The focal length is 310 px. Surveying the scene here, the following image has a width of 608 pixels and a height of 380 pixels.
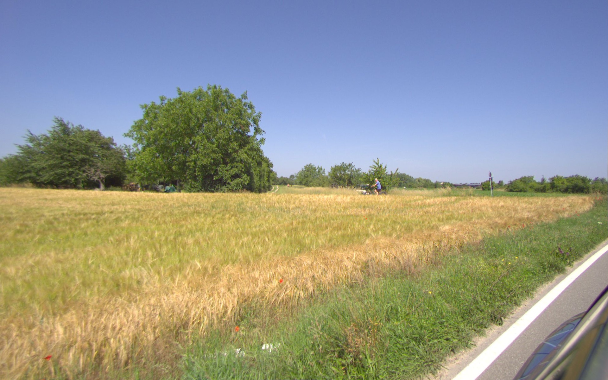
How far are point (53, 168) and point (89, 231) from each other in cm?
3544

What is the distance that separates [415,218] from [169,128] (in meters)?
22.1

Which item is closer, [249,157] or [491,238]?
[491,238]

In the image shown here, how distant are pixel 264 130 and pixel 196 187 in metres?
8.53

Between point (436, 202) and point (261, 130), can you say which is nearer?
point (436, 202)

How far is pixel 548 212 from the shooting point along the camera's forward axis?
12315 millimetres

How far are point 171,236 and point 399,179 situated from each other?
34.0 metres

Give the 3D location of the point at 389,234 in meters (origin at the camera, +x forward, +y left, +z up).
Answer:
(7.98, -2.28, -1.16)

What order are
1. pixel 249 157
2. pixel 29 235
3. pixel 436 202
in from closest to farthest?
pixel 29 235
pixel 436 202
pixel 249 157

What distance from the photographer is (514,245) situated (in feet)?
21.7

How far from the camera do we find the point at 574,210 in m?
14.5

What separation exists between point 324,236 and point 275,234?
1.51m

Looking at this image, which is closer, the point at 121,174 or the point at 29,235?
the point at 29,235

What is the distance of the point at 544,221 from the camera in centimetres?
1082

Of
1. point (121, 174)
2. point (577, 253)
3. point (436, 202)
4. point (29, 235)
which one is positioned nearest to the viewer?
point (577, 253)

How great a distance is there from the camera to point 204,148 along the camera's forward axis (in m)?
26.7

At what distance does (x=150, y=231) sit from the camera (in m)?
9.47

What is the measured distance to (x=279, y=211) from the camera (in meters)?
16.0

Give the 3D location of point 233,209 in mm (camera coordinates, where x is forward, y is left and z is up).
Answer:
(15489, 3250, -1091)

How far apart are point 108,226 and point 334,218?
27.1ft

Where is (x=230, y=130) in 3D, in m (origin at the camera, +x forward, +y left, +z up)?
(28.99, 6.40, 4.94)

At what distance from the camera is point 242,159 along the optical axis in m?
28.9

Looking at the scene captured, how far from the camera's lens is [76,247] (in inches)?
314
